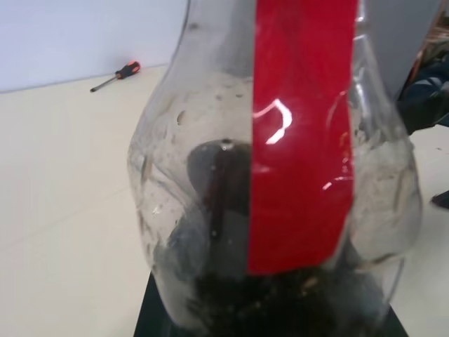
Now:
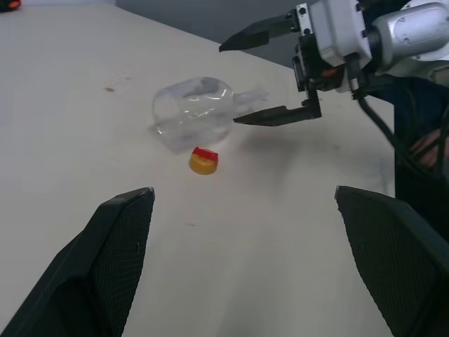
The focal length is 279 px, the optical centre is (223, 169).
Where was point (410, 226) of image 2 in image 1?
on the gripper
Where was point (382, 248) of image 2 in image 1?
on the gripper
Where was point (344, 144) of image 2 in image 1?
out of view
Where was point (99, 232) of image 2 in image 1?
on the gripper
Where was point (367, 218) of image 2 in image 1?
on the gripper
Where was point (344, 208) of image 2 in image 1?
on the gripper
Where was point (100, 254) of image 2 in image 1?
on the gripper
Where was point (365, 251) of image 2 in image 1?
on the gripper
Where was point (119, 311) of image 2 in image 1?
on the gripper
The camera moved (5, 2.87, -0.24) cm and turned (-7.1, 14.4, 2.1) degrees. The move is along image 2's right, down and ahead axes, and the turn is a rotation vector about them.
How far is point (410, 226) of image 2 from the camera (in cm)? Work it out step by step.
Same point in image 1: it moves with the camera, so can't triangulate
Estimated depth ≈ 6.6 cm
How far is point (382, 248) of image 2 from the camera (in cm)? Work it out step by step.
Same point in image 1: it moves with the camera, so can't triangulate
Estimated depth ≈ 7.5 cm
